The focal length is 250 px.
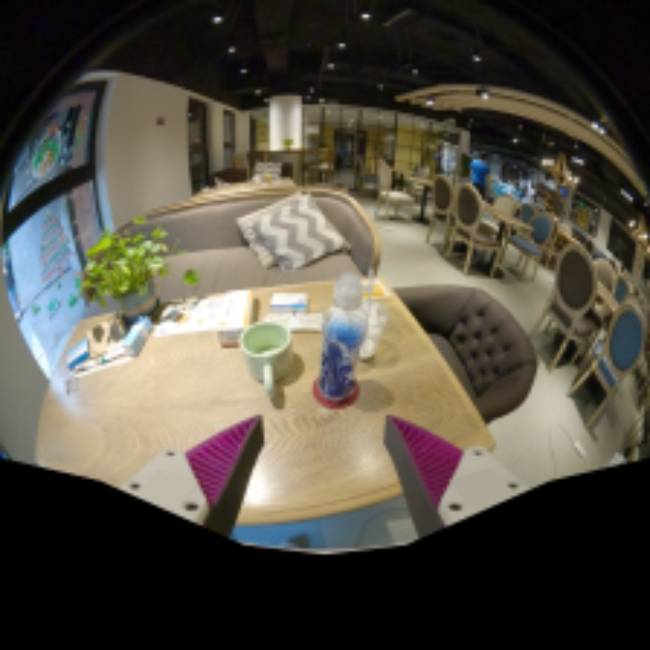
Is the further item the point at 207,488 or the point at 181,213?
the point at 181,213

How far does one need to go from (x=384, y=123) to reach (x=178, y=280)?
6.141 m

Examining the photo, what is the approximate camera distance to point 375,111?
171.34 inches

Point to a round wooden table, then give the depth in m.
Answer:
(175, 436), 0.372 m

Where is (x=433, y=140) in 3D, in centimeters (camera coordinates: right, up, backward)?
(279.0, 475.9, -482.1)

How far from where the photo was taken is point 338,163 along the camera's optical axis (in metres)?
5.229

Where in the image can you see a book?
(285, 306)

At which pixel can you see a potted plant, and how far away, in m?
(123, 271), 0.470 m

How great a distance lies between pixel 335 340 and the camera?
0.343 meters

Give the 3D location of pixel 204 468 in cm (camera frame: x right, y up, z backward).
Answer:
(-5.1, -6.1, -8.4)

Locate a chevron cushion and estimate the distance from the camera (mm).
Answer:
(291, 230), 1302 mm

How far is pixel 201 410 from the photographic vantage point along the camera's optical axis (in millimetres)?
426

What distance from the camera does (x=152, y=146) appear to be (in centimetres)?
159.2

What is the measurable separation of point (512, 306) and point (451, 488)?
2773mm

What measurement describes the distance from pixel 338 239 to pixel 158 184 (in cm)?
226.0

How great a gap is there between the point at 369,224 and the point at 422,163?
581.6 centimetres

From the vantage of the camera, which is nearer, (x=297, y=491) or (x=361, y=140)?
(x=297, y=491)

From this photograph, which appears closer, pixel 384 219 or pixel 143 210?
pixel 143 210

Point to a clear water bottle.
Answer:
(343,343)

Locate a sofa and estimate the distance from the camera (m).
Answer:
(207, 265), 1.339 m

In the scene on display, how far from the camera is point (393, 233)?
133.28 inches

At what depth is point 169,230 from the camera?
136.7 centimetres

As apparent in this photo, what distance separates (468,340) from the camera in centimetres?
90.5
